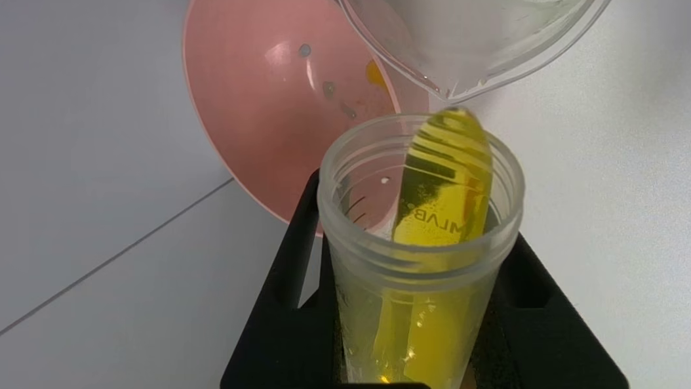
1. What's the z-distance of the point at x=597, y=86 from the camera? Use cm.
The camera is 20 centimetres from the point at x=597, y=86.
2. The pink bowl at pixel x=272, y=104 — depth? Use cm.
Approximately 28 centimetres.
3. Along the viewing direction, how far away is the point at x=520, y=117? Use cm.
The point at x=520, y=117 sits about 23 centimetres away.
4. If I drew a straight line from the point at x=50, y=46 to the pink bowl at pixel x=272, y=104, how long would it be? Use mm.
Best guess: 127 millimetres.
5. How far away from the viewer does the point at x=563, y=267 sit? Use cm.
Roughly 27 centimetres.
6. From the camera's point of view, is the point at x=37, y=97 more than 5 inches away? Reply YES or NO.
YES
